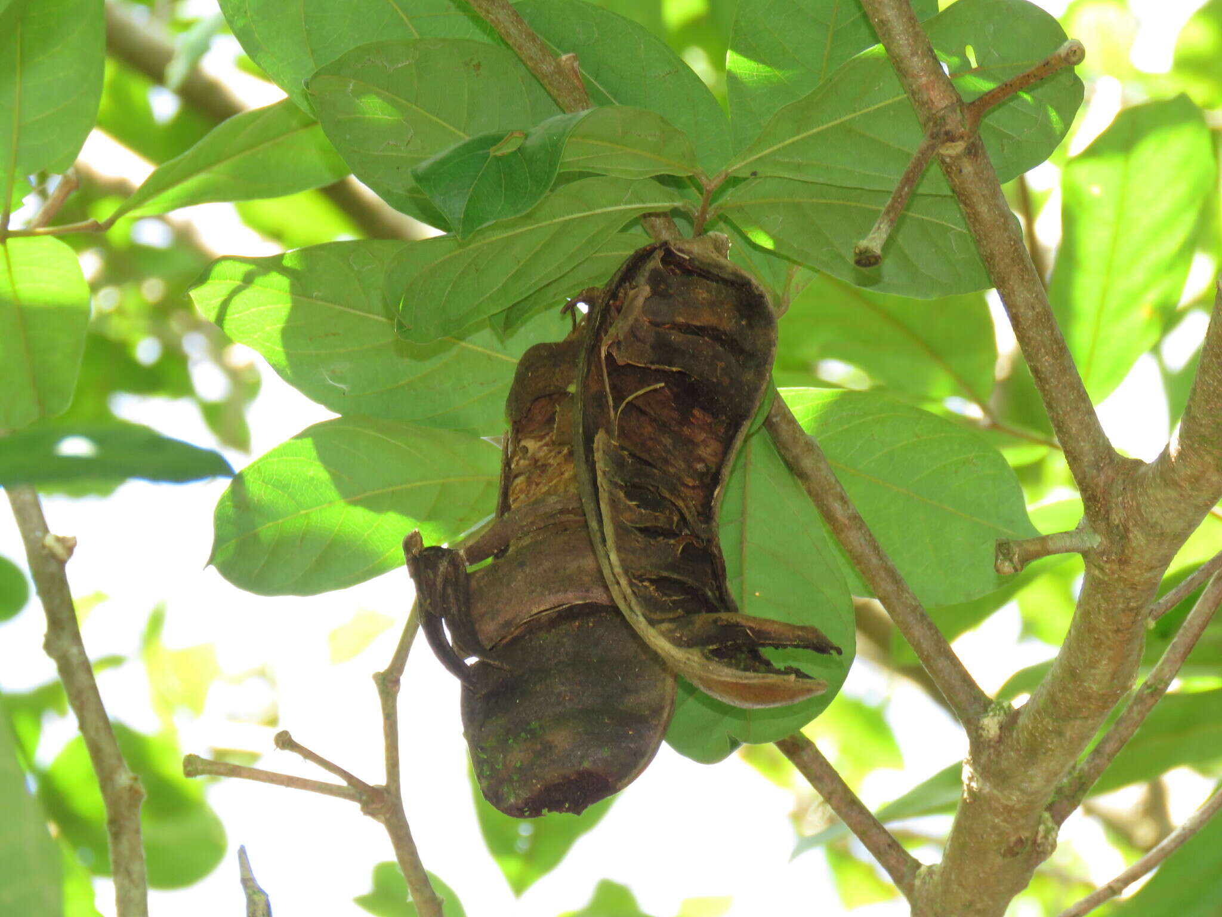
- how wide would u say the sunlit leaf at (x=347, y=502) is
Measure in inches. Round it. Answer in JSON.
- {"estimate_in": 2}
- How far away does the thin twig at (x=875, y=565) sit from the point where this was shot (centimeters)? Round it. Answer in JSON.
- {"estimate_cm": 48}
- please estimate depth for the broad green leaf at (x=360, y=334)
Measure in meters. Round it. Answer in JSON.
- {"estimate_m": 0.53}
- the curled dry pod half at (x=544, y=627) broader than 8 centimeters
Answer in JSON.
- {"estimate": false}
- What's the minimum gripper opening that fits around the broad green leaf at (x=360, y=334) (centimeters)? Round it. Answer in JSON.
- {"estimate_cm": 5}
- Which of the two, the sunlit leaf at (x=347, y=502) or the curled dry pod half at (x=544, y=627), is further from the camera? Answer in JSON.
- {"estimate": "sunlit leaf"}
